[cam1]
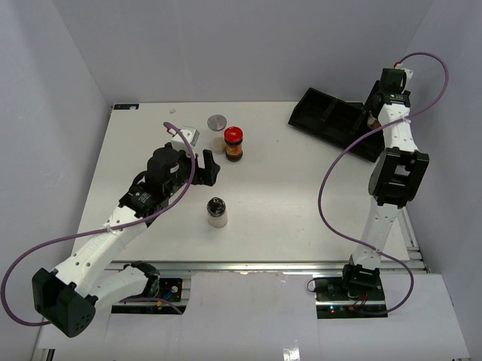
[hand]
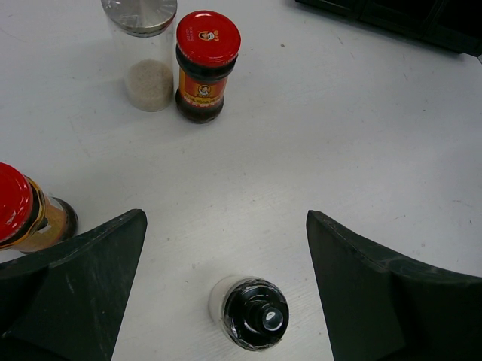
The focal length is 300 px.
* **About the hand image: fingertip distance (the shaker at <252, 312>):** 119 millimetres
